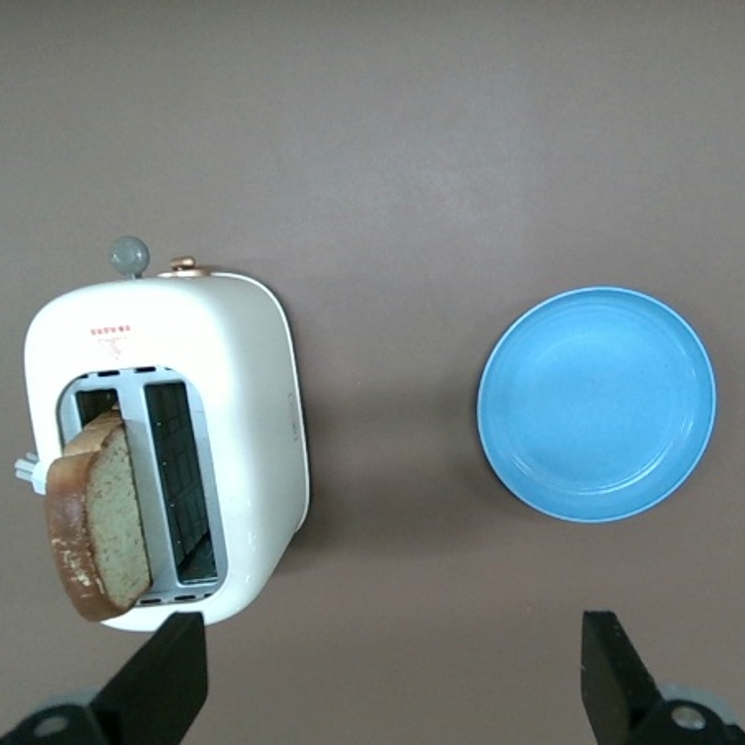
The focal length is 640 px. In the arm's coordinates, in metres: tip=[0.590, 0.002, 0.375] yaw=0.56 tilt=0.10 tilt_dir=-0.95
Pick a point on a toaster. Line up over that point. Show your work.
Toaster: at (185, 347)
Spot straight below the gripper: (421, 371)
Gap right in the image ≈ -0.134 m
Gap up in the image ≈ 0.045 m
Image right, in the arm's axes = (cos(yaw), sin(yaw)) = (cos(0.56), sin(0.56)) = (0.847, 0.531)
Image up, in the arm's axes = (-sin(yaw), cos(yaw)) = (-0.531, 0.847)
Move = gap right * image right + gap up * image up = -0.134 * (0.847, 0.531) + 0.045 * (-0.531, 0.847) = (-0.137, -0.033) m
New position = tip + move = (0.590, 0.002) + (-0.137, -0.033) = (0.453, -0.031) m
Distance to move = sqrt((-0.137)^2 + (-0.033)^2) = 0.141 m
Lined up before the move (within 0.02 m)? 0.141 >= 0.02, so no
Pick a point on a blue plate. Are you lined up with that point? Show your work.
Blue plate: at (597, 392)
Spot straight below the gripper: (421, 371)
Gap right in the image ≈ 0.150 m
Gap up in the image ≈ -0.021 m
Image right, in the arm's axes = (cos(yaw), sin(yaw)) = (cos(0.56), sin(0.56)) = (0.847, 0.531)
Image up, in the arm's axes = (-sin(yaw), cos(yaw)) = (-0.531, 0.847)
Move = gap right * image right + gap up * image up = 0.150 * (0.847, 0.531) + (-0.021) * (-0.531, 0.847) = (0.138, 0.062) m
New position = tip + move = (0.590, 0.002) + (0.138, 0.062) = (0.728, 0.064) m
Distance to move = sqrt(0.138^2 + 0.062^2) = 0.151 m
Lined up (within 0.02 m)? 0.151 >= 0.02, so no
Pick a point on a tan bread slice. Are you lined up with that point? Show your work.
Tan bread slice: at (92, 500)
Spot straight below the gripper: (421, 371)
Gap right in the image ≈ -0.172 m
Gap up in the image ≈ -0.030 m
Image right, in the arm's axes = (cos(yaw), sin(yaw)) = (cos(0.56), sin(0.56)) = (0.847, 0.531)
Image up, in the arm's axes = (-sin(yaw), cos(yaw)) = (-0.531, 0.847)
Move = gap right * image right + gap up * image up = -0.172 * (0.847, 0.531) + (-0.030) * (-0.531, 0.847) = (-0.130, -0.117) m
New position = tip + move = (0.590, 0.002) + (-0.130, -0.117) = (0.460, -0.115) m
Distance to move = sqrt((-0.130)^2 + (-0.117)^2) = 0.175 m
Lined up (within 0.02 m)? 0.175 >= 0.02, so no
